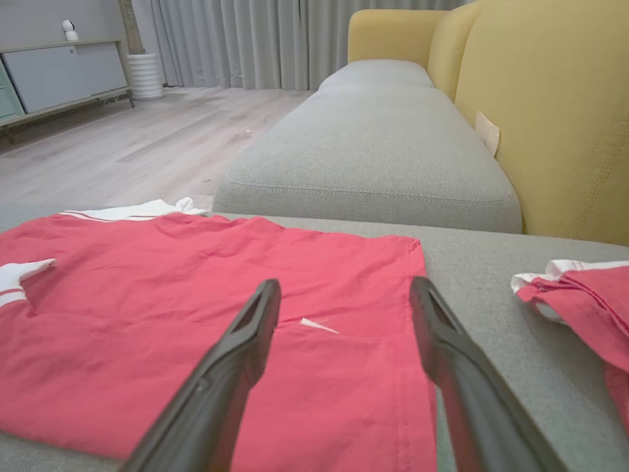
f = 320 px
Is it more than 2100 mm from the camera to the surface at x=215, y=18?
Yes.

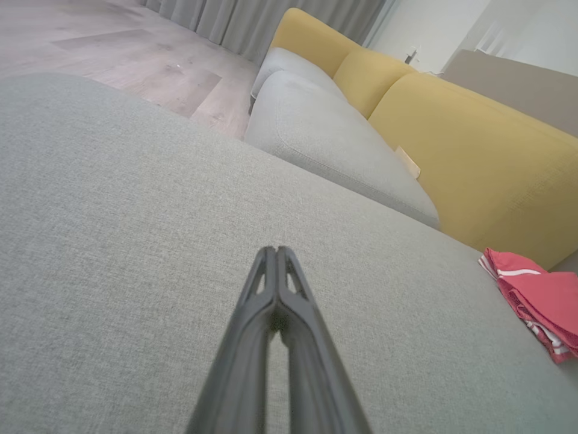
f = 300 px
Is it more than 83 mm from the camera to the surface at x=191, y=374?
Yes.

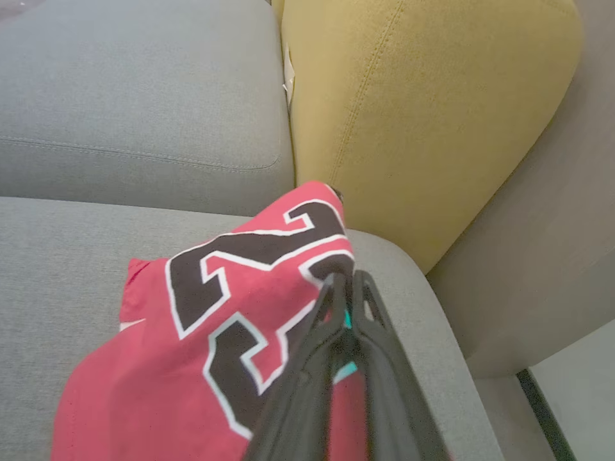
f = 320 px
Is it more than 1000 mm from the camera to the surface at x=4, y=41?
No.

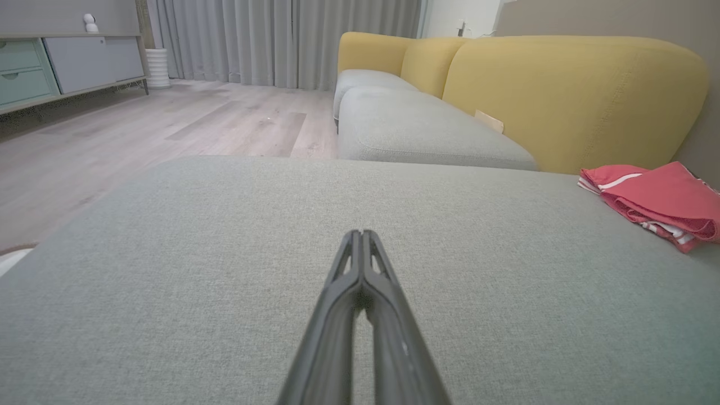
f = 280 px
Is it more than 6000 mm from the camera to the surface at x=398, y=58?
No.

